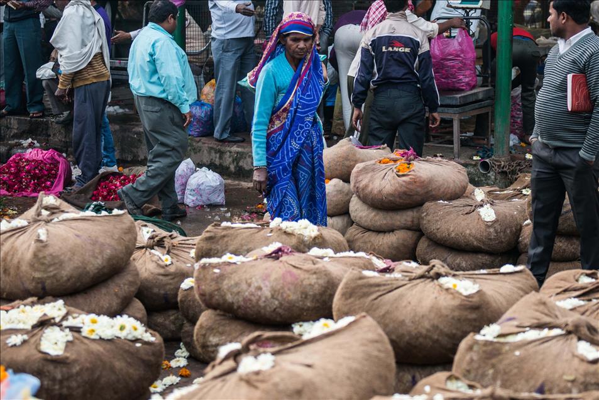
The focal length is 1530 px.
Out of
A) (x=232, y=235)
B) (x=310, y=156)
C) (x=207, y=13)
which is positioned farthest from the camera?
(x=207, y=13)

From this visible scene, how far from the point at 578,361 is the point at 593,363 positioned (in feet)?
0.18

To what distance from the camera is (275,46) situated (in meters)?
9.62

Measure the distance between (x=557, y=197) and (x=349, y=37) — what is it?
7487 millimetres

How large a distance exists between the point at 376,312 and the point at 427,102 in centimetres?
681

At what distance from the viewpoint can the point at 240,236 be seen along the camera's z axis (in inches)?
334

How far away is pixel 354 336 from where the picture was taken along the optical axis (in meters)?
5.40

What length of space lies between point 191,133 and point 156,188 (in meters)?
4.15

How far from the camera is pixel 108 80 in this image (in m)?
16.5

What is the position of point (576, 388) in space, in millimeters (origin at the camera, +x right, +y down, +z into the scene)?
(952, 650, 5271)

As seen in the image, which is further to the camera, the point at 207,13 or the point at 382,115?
the point at 207,13

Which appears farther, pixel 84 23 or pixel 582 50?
pixel 84 23

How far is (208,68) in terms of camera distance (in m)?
20.3

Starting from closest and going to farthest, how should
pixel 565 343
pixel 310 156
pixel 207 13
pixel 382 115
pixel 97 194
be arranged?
1. pixel 565 343
2. pixel 310 156
3. pixel 382 115
4. pixel 97 194
5. pixel 207 13

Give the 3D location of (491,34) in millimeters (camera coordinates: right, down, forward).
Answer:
(2226, -1909, 17720)

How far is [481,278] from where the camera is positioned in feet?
22.9

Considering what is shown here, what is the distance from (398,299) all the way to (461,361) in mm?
849

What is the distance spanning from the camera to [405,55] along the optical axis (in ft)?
41.5

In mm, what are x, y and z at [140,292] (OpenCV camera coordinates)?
(-906, 528, 8727)

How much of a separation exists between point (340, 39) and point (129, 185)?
12.7 feet

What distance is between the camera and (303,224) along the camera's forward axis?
850 cm

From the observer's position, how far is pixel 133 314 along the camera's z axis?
8.07m

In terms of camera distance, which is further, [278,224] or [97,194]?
[97,194]
